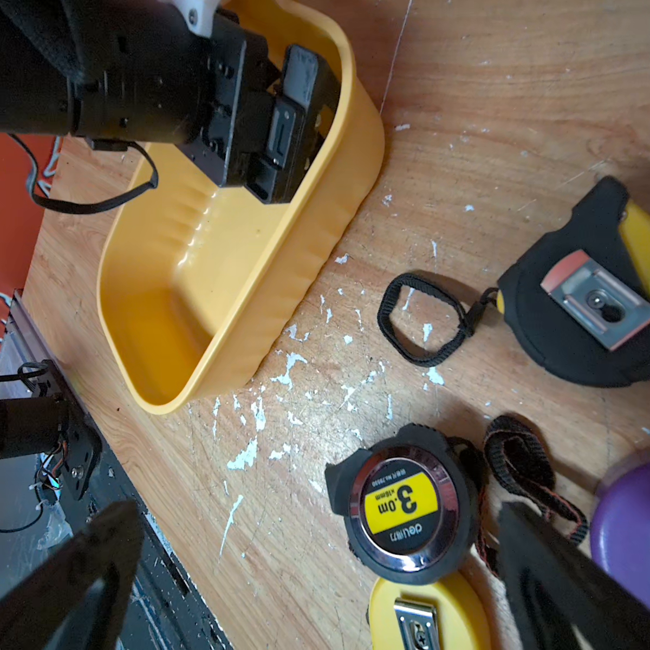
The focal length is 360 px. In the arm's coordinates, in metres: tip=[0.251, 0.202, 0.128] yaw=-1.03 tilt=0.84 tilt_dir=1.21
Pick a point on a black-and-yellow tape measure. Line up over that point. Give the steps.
Black-and-yellow tape measure: pixel (604, 293)
Spot straight below the gripper: (431, 466)
Error right in the image ≈ 0.067 m
Error up in the image ≈ 0.065 m
Image right, in the arm's axes = (cos(yaw), sin(yaw)) = (cos(-1.03), sin(-1.03)) = (0.515, -0.857)
Image up, in the arm's axes = (-sin(yaw), cos(yaw)) = (0.857, 0.515)
Move = error right × image right + error up × image up = 0.067 × (0.515, -0.857) + 0.065 × (0.857, 0.515) = (0.090, -0.024) m
Target = tip + move = (0.251, 0.202) + (0.090, -0.024) = (0.341, 0.178) m
Distance to move = √(0.090² + (-0.024)²) = 0.093 m
Lined up already (within 0.02 m)? 0.093 ≥ 0.02, so no
